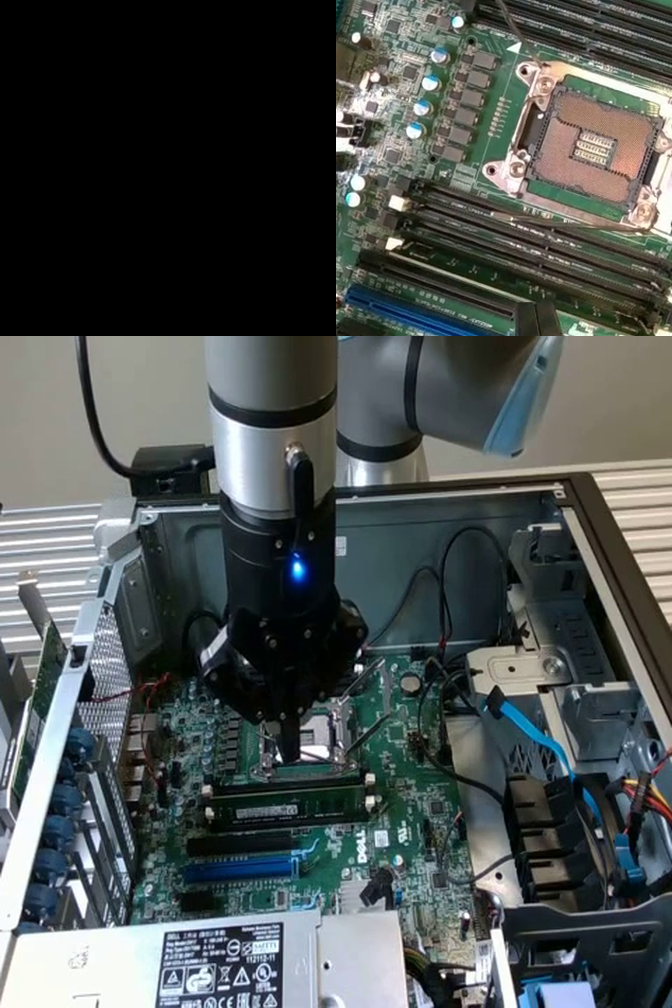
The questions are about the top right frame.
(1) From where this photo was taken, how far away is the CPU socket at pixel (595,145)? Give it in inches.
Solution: About 8.7 inches
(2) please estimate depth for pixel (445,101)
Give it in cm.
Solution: About 22.5 centimetres
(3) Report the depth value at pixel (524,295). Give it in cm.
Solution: About 19.9 centimetres
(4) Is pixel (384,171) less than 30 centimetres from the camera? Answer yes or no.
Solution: Yes
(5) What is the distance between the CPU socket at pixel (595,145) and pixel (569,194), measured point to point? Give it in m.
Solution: About 0.029 metres
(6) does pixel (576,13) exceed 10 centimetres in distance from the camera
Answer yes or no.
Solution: Yes
